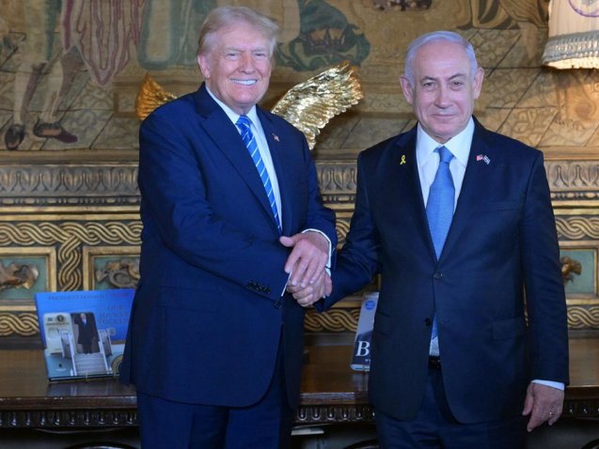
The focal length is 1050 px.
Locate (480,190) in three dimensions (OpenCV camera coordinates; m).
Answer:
(0.50, -0.10, 2.92)

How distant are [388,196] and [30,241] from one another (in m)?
2.21

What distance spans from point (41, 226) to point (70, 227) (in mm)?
125

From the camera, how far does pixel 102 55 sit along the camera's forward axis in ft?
15.3

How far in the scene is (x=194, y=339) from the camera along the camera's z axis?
2883 millimetres

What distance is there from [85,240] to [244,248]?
6.79 feet

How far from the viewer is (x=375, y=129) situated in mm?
4744

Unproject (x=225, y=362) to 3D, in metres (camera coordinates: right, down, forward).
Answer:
(-0.20, 0.38, 2.90)

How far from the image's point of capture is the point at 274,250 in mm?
2855

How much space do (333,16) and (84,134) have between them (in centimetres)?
123

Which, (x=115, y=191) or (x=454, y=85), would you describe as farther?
(x=115, y=191)

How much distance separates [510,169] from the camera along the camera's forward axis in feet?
9.67

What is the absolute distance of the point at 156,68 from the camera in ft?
15.3

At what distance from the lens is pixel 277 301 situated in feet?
9.54

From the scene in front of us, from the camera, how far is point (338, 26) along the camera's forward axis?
4704 mm

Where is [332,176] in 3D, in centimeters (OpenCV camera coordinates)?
(15, -22, 471)

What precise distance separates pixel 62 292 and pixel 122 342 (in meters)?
0.30

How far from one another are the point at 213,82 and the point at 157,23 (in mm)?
1798

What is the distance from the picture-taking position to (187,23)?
468 cm

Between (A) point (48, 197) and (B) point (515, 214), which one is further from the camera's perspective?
(A) point (48, 197)

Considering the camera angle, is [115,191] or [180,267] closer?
[180,267]
